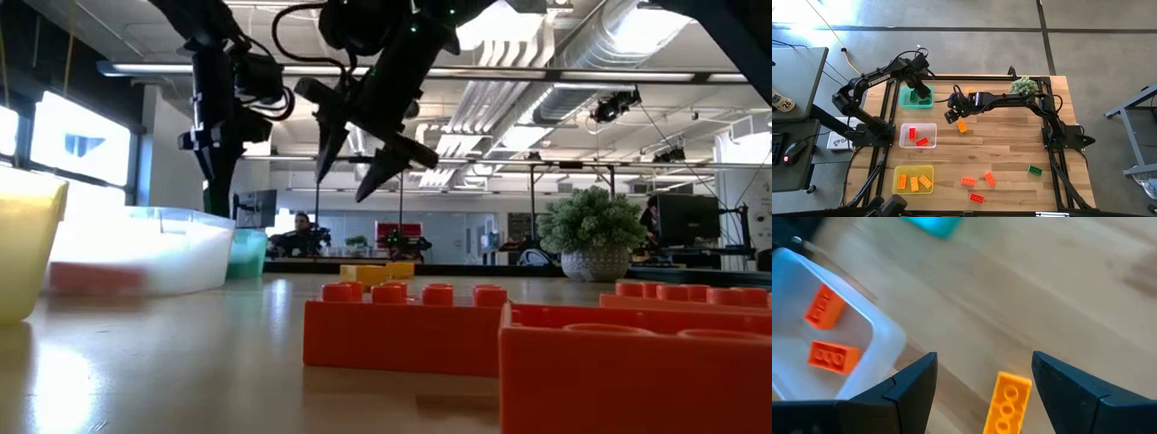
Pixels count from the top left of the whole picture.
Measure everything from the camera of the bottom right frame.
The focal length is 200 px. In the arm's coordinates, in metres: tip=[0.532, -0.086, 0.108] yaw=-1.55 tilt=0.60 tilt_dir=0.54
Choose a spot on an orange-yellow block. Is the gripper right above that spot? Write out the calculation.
Orange-yellow block: at (1008, 401)
Where the gripper would land: (1010, 358)
Offset right in the image ≈ 0.000 m
Offset up in the image ≈ -0.041 m
Image right, in the arm's axes = (cos(yaw), sin(yaw)) = (cos(-1.55), sin(-1.55)) = (0.021, -1.000)
Image up, in the arm's axes = (-sin(yaw), cos(yaw)) = (1.000, 0.021)
Move = offset right × image right + offset up × image up = 0.000 × (0.021, -1.000) + (-0.041) × (1.000, 0.021) = (-0.041, -0.001) m
Goal = tip + move = (0.532, -0.086) + (-0.041, -0.001) = (0.491, -0.087) m
Distance to move = √((-0.041)² + (-0.001)²) = 0.041 m
Lined up (within 0.02 m)? 0.041 ≥ 0.02, so no
